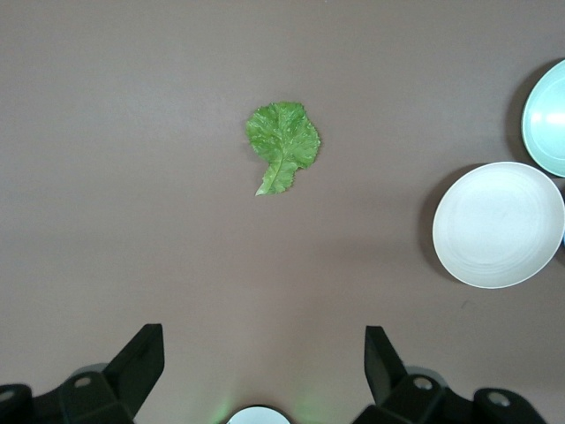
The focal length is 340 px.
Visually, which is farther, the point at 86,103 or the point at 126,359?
the point at 86,103

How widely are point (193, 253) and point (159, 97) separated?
0.286 metres

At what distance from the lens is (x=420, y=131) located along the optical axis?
587mm

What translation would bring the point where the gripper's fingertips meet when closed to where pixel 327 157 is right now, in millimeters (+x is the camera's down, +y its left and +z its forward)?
(-164, -85, 437)

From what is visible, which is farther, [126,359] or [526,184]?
[526,184]

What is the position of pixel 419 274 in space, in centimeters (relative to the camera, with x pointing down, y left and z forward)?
(10.9, -25.1, 63.8)

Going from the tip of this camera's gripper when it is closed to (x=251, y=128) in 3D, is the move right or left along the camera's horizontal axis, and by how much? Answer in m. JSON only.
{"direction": "left", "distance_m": 0.048}

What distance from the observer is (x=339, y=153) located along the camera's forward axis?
59.9 centimetres

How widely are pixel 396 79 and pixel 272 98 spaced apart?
212mm

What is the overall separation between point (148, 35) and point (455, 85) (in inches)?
20.55

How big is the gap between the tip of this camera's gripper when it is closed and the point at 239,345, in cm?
55.8

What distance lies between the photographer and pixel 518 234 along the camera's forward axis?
60.2 centimetres

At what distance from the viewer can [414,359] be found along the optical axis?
67.3cm

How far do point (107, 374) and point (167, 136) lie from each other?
546mm

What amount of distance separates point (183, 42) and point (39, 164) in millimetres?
346

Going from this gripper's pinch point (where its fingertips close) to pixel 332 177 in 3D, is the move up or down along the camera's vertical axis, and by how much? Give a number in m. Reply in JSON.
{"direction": "up", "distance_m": 0.131}

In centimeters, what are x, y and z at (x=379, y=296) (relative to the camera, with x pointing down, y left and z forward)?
(15.3, -17.8, 64.9)

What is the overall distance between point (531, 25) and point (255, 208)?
54.4cm

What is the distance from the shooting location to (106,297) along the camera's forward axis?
66.9 cm

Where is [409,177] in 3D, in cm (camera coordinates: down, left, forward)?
(-6.7, -21.9, 60.3)

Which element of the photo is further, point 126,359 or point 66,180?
point 66,180

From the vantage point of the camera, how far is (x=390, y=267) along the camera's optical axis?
63.7 centimetres

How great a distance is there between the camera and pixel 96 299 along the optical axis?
671 millimetres

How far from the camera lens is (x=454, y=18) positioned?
550 mm

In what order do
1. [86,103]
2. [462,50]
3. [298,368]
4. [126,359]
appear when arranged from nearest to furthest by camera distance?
[126,359] < [462,50] < [86,103] < [298,368]

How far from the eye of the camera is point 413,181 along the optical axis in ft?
1.982

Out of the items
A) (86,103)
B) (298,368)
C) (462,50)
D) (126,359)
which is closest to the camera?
(126,359)
